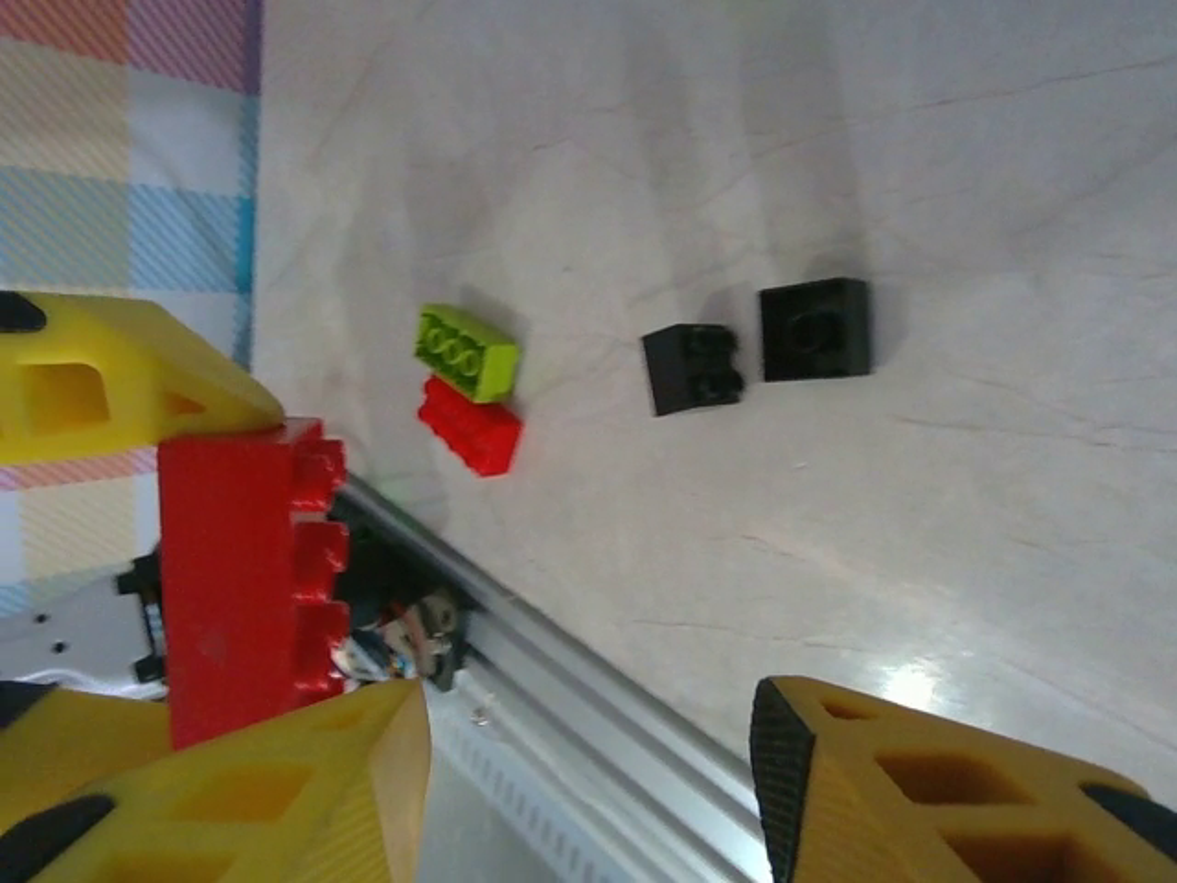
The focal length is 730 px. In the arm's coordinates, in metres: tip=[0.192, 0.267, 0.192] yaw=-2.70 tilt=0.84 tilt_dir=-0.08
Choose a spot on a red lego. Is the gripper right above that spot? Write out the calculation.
Red lego: pixel (251, 552)
Going straight down, the gripper lands at: (998, 521)
Offset right in the picture ≈ -0.054 m
Offset up in the picture ≈ 0.017 m (measured in the arm's xy plane; from this camera angle, the point appears below the landing spot)
Picture right, in the arm's axes = (cos(yaw), sin(yaw)) = (cos(-2.70), sin(-2.70)) = (-0.904, -0.427)
Picture up, in the arm's axes = (-sin(yaw), cos(yaw)) = (0.427, -0.904)
Move = offset right × picture right + offset up × picture up = -0.054 × (-0.904, -0.427) + 0.017 × (0.427, -0.904) = (0.056, 0.008) m
Goal = tip + move = (0.192, 0.267) + (0.056, 0.008) = (0.248, 0.275) m
Distance to move = √(0.056² + 0.008²) = 0.057 m
Lined up (within 0.02 m)? 0.057 ≥ 0.02, so no
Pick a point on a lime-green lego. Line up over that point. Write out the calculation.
Lime-green lego: pixel (464, 350)
Going straight down, the gripper lands at: (998, 521)
Offset right in the picture ≈ -0.246 m
Offset up in the picture ≈ 0.063 m
Picture right, in the arm's axes = (cos(yaw), sin(yaw)) = (cos(-2.70), sin(-2.70)) = (-0.904, -0.427)
Picture up, in the arm's axes = (-sin(yaw), cos(yaw)) = (0.427, -0.904)
Move = offset right × picture right + offset up × picture up = -0.246 × (-0.904, -0.427) + 0.063 × (0.427, -0.904) = (0.249, 0.048) m
Goal = tip + move = (0.192, 0.267) + (0.249, 0.048) = (0.441, 0.315) m
Distance to move = √(0.249² + 0.048²) = 0.254 m
Lined up to begin with (within 0.02 m)? 0.254 ≥ 0.02, so no
